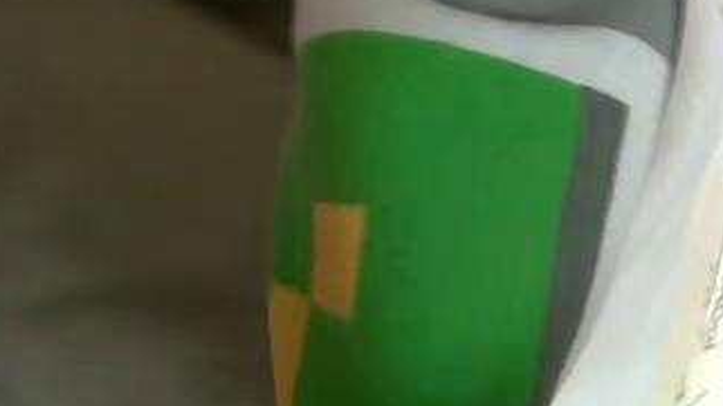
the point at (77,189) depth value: 11.1 in
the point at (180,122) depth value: 11.4 in
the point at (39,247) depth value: 10.8 in
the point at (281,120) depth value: 11.5 in
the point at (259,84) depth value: 11.6 in
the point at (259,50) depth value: 11.9 in
